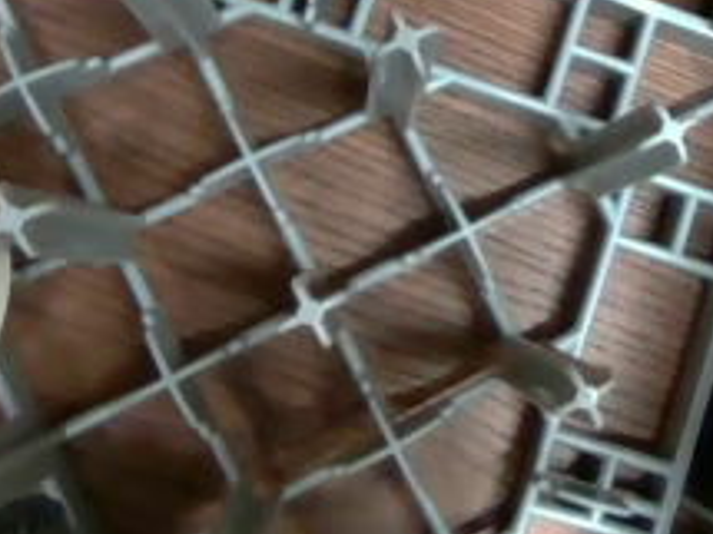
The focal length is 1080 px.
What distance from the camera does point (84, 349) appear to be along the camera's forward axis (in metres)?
0.289

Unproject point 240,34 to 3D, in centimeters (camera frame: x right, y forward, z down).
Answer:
(-2.9, 28.6, -6.0)

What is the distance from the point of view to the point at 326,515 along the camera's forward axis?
0.288m

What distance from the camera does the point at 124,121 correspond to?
0.951 ft

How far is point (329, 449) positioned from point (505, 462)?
0.045 meters

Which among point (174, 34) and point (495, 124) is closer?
point (174, 34)

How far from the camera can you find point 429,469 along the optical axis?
28.7 centimetres

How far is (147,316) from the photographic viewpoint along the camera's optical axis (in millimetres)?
275

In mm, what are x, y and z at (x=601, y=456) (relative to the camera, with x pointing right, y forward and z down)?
(64, 281, 50)

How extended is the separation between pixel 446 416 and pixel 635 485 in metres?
0.054

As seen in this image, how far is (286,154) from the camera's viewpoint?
276 mm

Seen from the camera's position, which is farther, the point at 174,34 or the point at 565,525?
the point at 565,525

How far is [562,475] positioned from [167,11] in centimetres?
14.8

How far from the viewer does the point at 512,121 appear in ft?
0.938

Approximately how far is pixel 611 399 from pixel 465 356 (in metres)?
0.040

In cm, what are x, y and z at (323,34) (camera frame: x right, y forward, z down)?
(-0.8, 27.6, -5.8)

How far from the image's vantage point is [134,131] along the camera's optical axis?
0.951ft

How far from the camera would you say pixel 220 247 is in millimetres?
290

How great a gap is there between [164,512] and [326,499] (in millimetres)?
39

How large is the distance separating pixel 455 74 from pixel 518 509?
0.368ft
